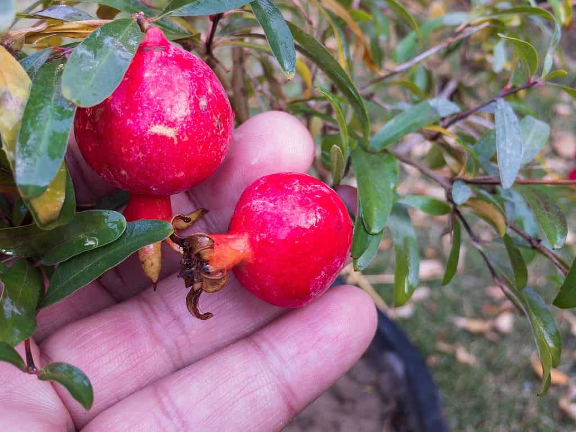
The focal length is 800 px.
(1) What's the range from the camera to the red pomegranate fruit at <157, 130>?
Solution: Around 19.7 cm.
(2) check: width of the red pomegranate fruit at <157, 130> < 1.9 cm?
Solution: no
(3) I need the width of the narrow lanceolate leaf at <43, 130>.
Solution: 1.1 cm
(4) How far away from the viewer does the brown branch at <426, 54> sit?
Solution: Roughly 26.5 cm.
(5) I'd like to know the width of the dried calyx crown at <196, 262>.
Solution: Approximately 1.1 cm.
